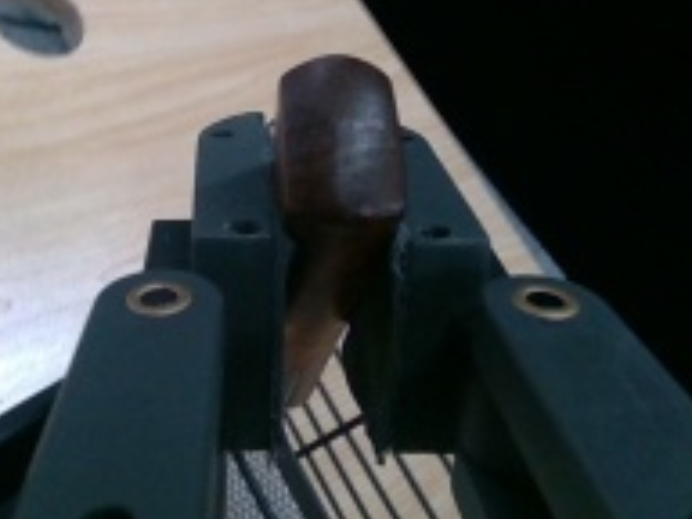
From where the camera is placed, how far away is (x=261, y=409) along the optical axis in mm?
89

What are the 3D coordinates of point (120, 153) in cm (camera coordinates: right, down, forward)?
(-10.2, -4.8, 34.4)

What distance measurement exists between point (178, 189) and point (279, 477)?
13.7 centimetres

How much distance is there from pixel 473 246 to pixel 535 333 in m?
0.013

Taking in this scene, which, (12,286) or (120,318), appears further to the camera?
(12,286)

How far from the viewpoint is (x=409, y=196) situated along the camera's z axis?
92 mm

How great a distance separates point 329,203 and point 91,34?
12.87 inches

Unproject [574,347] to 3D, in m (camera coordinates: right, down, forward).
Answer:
(0.020, 0.008, 0.073)

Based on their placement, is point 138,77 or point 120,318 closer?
point 120,318

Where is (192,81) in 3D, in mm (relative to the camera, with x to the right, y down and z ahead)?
(-80, -93, 396)

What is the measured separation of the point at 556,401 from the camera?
0.218 feet

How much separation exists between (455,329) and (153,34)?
1.155ft

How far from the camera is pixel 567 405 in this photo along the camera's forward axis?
2.60 inches

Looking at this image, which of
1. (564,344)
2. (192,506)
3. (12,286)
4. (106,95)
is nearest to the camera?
(192,506)

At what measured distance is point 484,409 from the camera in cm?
8.4

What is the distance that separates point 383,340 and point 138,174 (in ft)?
0.909

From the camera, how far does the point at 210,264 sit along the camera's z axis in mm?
83

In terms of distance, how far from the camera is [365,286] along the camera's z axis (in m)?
0.096

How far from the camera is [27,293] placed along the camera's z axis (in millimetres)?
285

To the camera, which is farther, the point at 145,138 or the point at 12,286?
the point at 145,138

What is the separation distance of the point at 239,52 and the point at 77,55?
0.103 meters

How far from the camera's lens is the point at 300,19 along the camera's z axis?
19.01 inches

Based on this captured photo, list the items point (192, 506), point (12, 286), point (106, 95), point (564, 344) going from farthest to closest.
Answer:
point (106, 95) → point (12, 286) → point (564, 344) → point (192, 506)
